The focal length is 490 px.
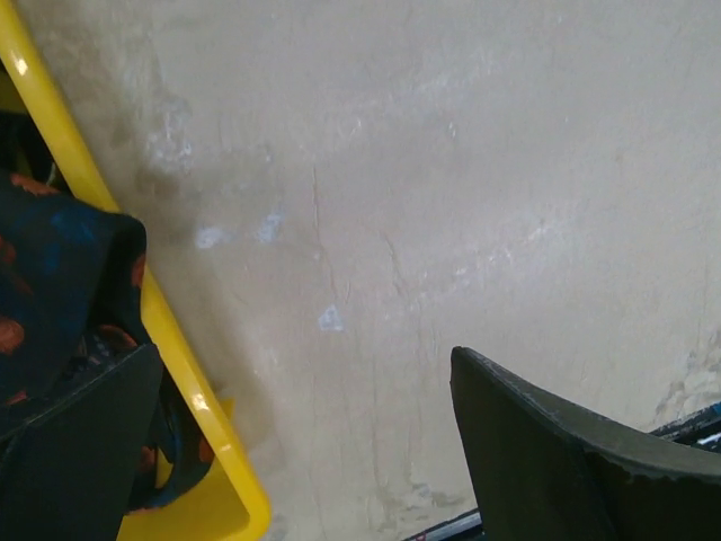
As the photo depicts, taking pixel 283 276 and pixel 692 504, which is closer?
pixel 692 504

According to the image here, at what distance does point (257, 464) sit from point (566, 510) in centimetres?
28.2

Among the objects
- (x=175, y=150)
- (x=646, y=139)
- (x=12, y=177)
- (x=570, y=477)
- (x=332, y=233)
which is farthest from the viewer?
(x=646, y=139)

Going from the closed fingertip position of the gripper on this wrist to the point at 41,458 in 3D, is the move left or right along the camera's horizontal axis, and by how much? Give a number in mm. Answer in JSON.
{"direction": "left", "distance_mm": 39}

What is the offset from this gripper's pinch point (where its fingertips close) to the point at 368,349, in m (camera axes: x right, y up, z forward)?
(0.022, -0.027, 0.173)

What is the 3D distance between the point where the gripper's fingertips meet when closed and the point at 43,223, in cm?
11.0

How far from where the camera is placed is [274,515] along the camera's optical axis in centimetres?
33.5

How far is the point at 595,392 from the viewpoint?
0.36 meters

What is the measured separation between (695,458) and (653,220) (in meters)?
0.31

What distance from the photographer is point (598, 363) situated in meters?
0.35

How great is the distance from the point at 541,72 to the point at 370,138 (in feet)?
0.36

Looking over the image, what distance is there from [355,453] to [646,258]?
23.8 centimetres

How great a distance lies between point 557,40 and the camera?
0.30m

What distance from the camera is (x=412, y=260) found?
1.022 feet

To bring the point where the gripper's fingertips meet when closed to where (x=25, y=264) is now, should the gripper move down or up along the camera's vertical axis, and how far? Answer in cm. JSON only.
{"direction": "up", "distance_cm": 2.7}

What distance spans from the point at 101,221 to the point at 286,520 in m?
0.26

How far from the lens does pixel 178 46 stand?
10.20 inches

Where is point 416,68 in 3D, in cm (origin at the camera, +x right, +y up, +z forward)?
(3.2, 11.7, 28.5)

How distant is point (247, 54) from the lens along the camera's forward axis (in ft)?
0.87

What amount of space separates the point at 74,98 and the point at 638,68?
1.093 ft

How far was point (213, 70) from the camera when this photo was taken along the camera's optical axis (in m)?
0.27

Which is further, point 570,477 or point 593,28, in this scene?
point 593,28

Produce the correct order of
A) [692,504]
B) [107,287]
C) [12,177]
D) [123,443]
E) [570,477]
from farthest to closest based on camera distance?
[107,287] → [12,177] → [123,443] → [570,477] → [692,504]

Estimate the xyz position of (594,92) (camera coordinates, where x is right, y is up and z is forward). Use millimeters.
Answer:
(143, 109, 308)

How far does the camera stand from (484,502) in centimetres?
11.7

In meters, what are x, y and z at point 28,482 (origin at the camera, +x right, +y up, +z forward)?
(-0.056, -0.036, 0.078)

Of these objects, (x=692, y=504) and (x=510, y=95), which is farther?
(x=510, y=95)
